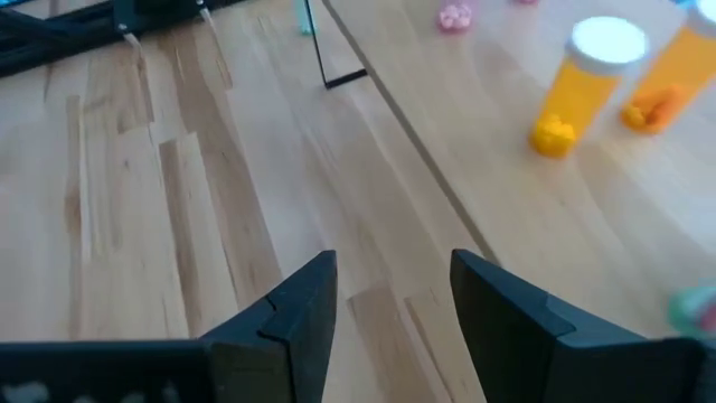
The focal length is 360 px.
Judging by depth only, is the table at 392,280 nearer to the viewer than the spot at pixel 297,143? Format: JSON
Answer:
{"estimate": true}
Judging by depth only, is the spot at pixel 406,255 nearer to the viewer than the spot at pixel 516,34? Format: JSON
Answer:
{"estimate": false}
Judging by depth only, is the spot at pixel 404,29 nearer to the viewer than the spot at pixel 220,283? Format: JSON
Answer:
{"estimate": true}
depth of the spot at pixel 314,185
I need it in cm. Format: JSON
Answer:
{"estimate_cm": 36.2}
